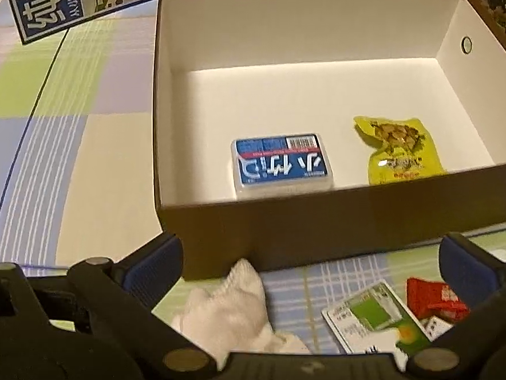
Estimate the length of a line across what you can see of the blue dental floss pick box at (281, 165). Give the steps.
True span ≈ 8.2 cm
Edges: (233, 169), (327, 162)
Span in the image = √((327 − 233)² + (169 − 162)²) = 94 px
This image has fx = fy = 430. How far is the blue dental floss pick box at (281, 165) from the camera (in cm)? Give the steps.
Depth = focal length × true span / span in the image = 430 × 8.2 / 94 = 37.5 cm
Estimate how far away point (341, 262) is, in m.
0.358
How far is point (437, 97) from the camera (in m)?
0.501
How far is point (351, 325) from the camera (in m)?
0.284
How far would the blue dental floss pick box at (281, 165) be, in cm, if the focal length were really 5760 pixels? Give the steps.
Depth = focal length × true span / span in the image = 5760 × 8.2 / 94 = 502.5 cm
